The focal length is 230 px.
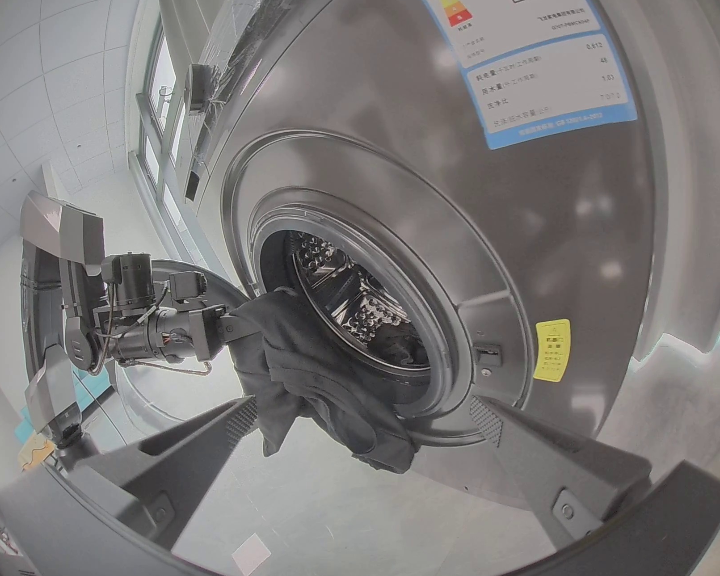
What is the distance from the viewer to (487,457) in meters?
0.233

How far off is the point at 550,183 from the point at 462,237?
0.174ft

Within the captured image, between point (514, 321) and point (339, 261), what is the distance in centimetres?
55.5

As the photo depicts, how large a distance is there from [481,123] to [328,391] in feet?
0.821

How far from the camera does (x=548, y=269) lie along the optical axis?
0.095m

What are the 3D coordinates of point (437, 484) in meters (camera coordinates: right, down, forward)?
(0.172, 0.447, 0.414)

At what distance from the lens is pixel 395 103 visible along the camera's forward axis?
0.096 m

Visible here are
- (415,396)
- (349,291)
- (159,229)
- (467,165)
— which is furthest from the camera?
(159,229)

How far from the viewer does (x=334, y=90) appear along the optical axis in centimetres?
10.8

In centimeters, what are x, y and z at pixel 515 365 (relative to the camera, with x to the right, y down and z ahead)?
(11.0, 5.5, 14.0)

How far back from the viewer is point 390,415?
0.854 feet

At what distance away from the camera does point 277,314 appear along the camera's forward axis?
23.9cm

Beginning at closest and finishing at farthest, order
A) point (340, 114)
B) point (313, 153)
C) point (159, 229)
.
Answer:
point (340, 114) < point (313, 153) < point (159, 229)

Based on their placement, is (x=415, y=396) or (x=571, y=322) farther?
(x=415, y=396)

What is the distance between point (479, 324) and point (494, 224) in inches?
2.91

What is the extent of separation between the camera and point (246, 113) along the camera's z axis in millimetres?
156

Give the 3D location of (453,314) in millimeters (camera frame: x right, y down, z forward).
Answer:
(67, 19, 160)

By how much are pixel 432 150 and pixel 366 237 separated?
83mm

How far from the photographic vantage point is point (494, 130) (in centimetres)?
7.8

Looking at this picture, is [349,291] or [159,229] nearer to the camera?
[349,291]

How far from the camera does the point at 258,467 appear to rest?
62.5cm

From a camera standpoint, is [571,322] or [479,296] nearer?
[571,322]

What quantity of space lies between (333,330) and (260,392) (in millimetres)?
223
